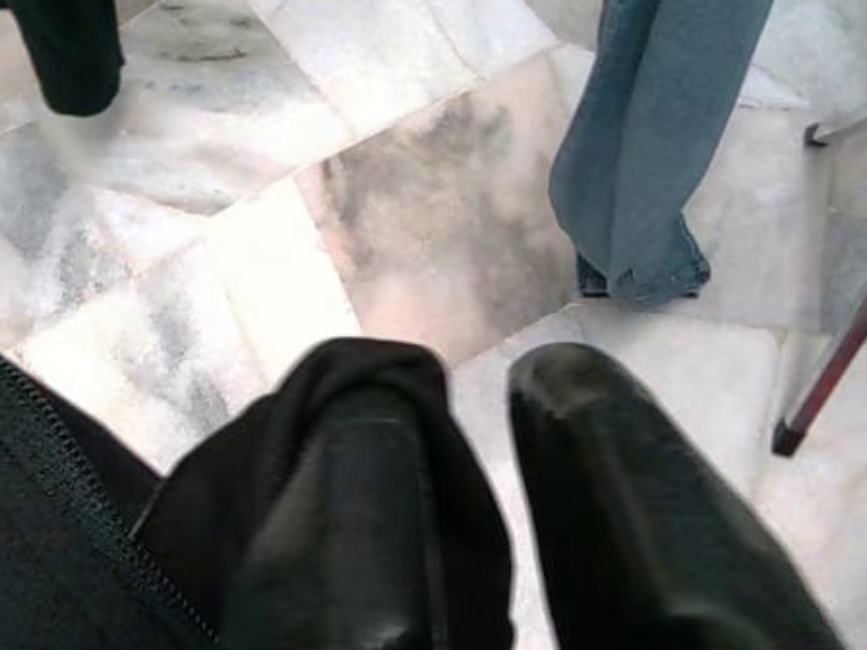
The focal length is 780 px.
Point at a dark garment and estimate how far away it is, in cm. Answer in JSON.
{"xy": [680, 35], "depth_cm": 42.8}
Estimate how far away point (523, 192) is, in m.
0.861
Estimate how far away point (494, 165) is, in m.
0.870
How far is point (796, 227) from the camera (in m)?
0.850
